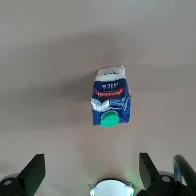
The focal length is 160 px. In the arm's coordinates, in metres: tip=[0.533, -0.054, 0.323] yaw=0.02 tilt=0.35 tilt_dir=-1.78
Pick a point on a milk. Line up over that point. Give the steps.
Milk: pixel (110, 101)
Going straight down, the gripper lands at: (102, 92)
Error right in the picture: about 0.017 m
Error up in the picture: about -0.003 m
Picture right, in the arm's axes = (cos(yaw), sin(yaw)) = (cos(0.02), sin(0.02)) = (1.000, 0.020)
Picture up, in the arm's axes = (-sin(yaw), cos(yaw)) = (-0.020, 1.000)
Move = error right * picture right + error up * picture up = 0.017 * (1.000, 0.020) + (-0.003) * (-0.020, 1.000) = (0.017, -0.003) m
Target = tip + move = (0.533, -0.054) + (0.017, -0.003) = (0.550, -0.057) m
Distance to move = sqrt(0.017^2 + (-0.003)^2) = 0.017 m
Lined up before the move (within 0.02 m)? 0.017 < 0.02, so yes
